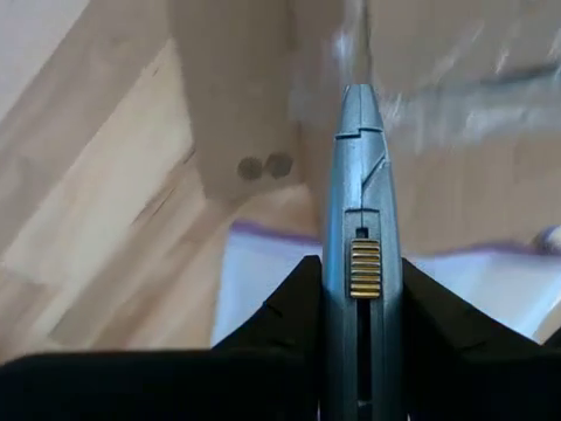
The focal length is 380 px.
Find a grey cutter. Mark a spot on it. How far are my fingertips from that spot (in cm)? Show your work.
Where the fingertips would meet: pixel (357, 276), depth ≈ 10.9 cm
Grey cutter: pixel (355, 176), depth ≈ 8.8 cm
Forward = object depth − fingertip depth = 8.8 − 10.9 = -2.1 cm
Right of the fingertips ≈ -0.2 cm
Down from the fingertips ≈ -2.7 cm
Distance = √(forward² + right² + down²) = √((-2.1)² + (-0.2)² + (-2.7)²) = 3.4 cm
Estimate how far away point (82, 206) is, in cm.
26.4
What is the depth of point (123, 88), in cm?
24.2
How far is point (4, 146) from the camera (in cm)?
23.8
